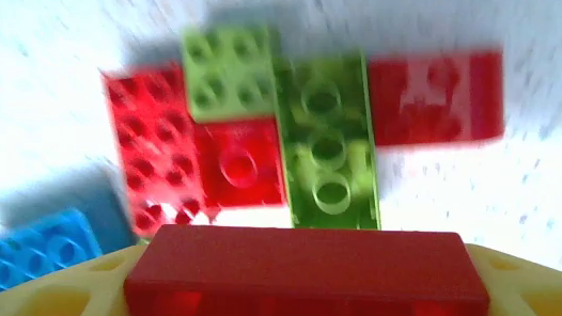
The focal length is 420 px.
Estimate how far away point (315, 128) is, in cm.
14.4
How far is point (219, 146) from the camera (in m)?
0.150
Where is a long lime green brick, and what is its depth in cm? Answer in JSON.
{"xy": [323, 97], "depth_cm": 14.2}
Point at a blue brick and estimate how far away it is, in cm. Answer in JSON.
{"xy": [59, 241], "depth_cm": 16.5}
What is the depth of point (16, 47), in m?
0.177
